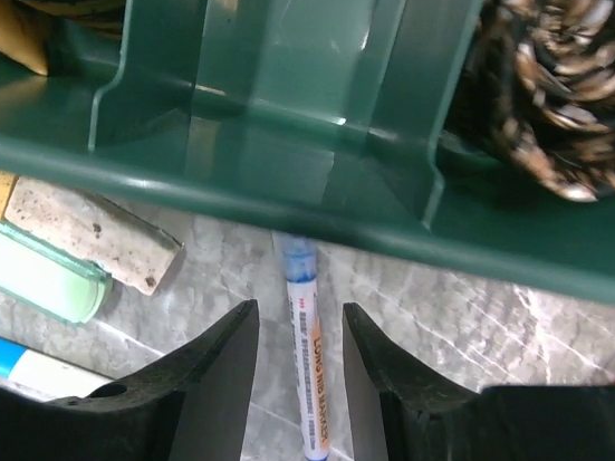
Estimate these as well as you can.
Would moving the pale green eraser near [26, 271] a bit to the left, as the camera sees it, bring it sideways closer to the blue cap near [299, 261]? No.
When passing the blue cap near [299, 261] over to the pale green eraser near [26, 271], does the object travel rightward in the photo? No.
Annotating this image, I draw a line starting at the beige eraser near [93, 232] and ending at the gripper. Does it head right or left? Right.
